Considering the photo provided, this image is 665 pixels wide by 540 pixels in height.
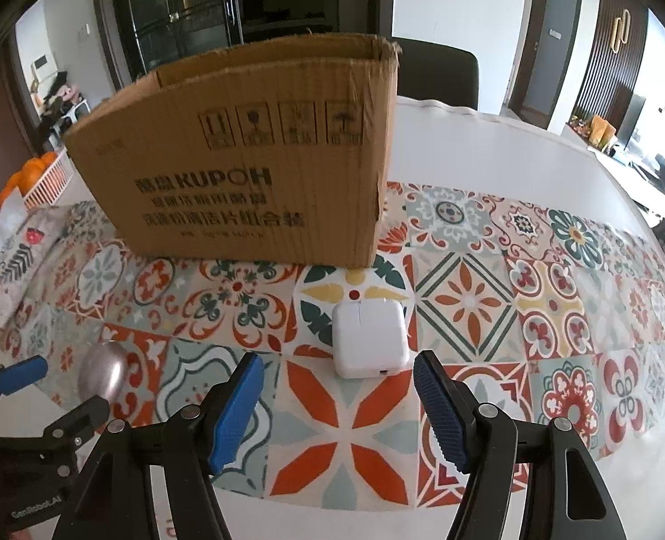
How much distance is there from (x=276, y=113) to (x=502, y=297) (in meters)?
0.208

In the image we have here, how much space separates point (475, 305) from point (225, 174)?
196mm

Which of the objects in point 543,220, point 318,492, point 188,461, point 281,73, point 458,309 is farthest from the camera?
point 543,220

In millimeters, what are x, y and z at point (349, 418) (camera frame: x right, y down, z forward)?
(10, 90, 152)

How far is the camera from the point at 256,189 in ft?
0.503

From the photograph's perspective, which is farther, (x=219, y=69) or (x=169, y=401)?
(x=219, y=69)

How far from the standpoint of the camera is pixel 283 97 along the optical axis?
0.105m

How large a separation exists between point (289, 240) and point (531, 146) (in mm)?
469

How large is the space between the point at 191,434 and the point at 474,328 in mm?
189

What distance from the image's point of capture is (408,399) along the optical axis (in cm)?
15.7

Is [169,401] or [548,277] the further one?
[548,277]

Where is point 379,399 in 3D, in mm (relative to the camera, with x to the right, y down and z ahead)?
(30, 81, 158)

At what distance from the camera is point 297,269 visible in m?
0.218

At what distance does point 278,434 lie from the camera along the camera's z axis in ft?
0.480

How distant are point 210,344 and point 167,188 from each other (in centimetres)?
11.3

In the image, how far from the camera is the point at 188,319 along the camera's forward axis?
19.3 cm

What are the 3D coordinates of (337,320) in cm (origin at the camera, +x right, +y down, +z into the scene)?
(0.3, 3.0, 16.1)

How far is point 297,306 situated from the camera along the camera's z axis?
0.198m

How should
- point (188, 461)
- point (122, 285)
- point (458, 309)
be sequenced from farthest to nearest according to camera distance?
point (122, 285) → point (458, 309) → point (188, 461)

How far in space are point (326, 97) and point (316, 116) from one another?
1.1cm

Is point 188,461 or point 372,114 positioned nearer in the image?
point 188,461

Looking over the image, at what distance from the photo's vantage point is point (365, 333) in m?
0.155

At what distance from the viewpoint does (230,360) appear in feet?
0.575
